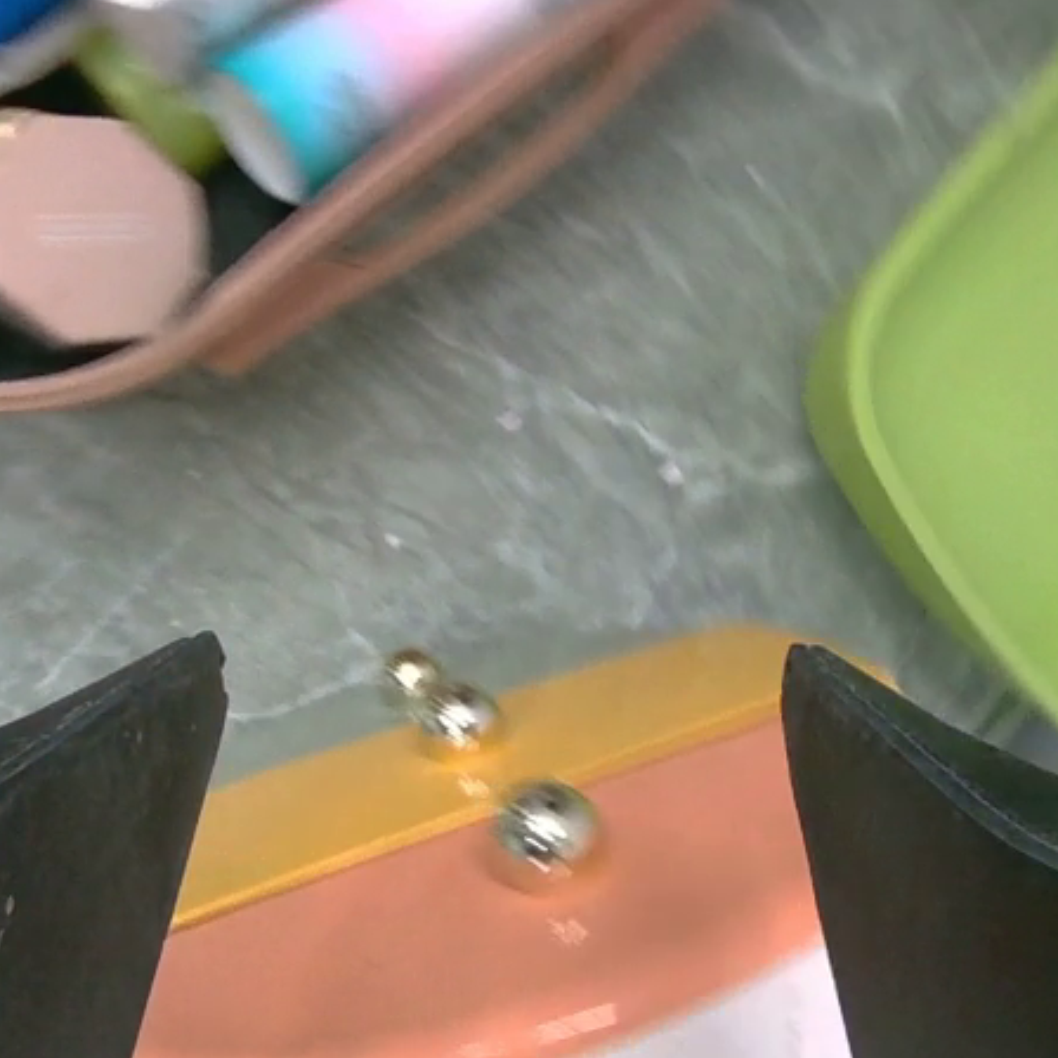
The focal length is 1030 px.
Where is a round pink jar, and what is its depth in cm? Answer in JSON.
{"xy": [64, 225], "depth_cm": 28.7}
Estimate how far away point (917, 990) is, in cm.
9.6
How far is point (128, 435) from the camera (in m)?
0.376
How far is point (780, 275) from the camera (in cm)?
44.9
